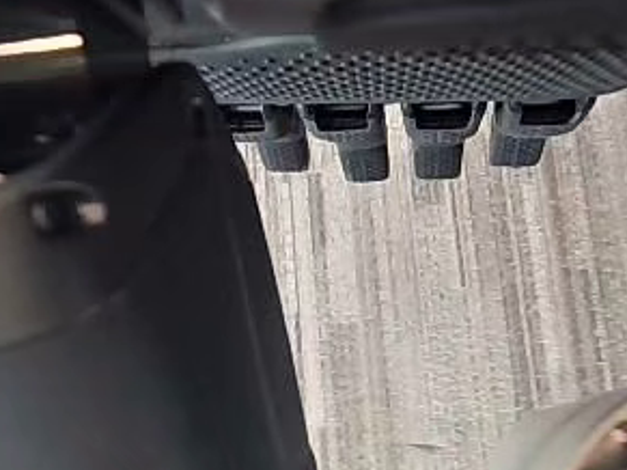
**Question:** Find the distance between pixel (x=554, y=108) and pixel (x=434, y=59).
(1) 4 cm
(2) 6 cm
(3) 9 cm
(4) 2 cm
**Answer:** (1) 4 cm

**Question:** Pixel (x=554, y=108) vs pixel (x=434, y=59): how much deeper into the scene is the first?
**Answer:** 3 cm

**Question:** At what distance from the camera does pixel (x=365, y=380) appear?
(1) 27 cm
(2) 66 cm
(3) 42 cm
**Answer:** (2) 66 cm

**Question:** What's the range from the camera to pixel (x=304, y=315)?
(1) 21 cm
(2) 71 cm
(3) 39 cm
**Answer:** (2) 71 cm

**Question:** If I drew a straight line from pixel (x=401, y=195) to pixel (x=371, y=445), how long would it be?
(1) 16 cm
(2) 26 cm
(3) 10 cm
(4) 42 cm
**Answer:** (2) 26 cm

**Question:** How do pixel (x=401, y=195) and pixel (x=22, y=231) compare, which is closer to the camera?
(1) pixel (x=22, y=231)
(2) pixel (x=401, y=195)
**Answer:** (1) pixel (x=22, y=231)

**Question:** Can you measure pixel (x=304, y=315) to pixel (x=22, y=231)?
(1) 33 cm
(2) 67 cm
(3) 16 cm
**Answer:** (2) 67 cm

